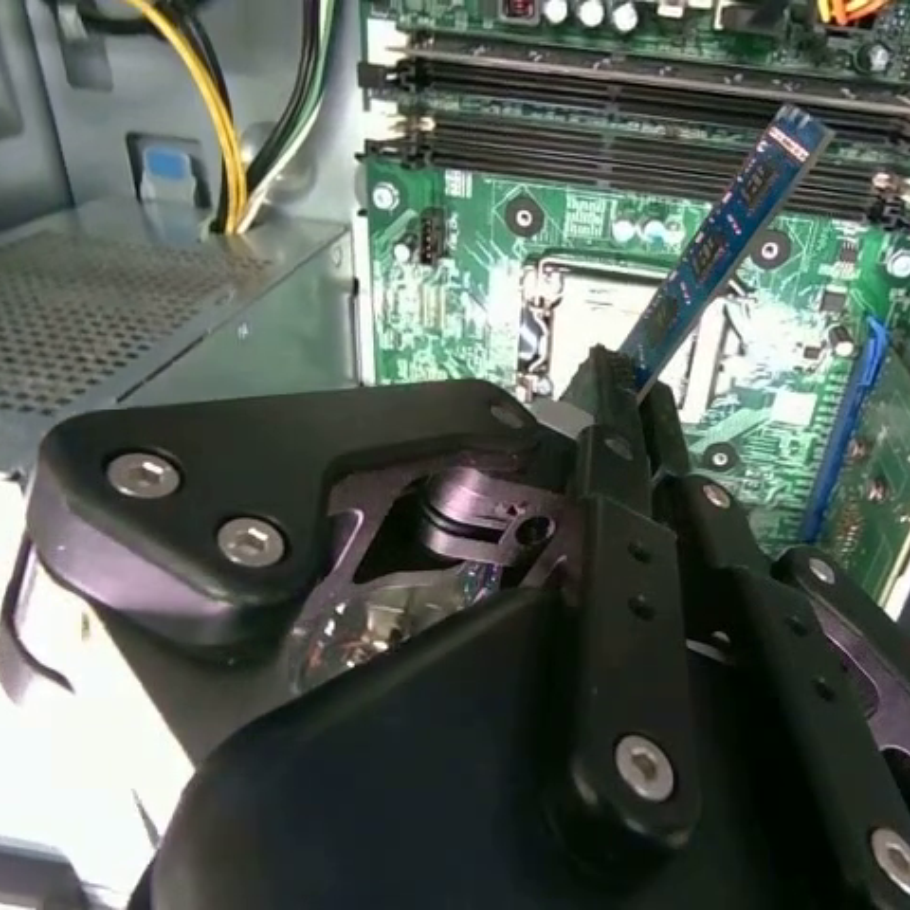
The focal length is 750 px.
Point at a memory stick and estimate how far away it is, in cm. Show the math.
Pixel: (797, 137)
Edges: (635, 370), (811, 116)
Size in the image = sqrt((811 - 635)^2 + (370 - 116)^2) = 309 px
Real size ≈ 6.0 cm
Depth = focal length * real size / size in the image = 750 * 6.0 / 309 = 14.6 cm
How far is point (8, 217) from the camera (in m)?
0.233
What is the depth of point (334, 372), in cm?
25.4
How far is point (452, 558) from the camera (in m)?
0.115
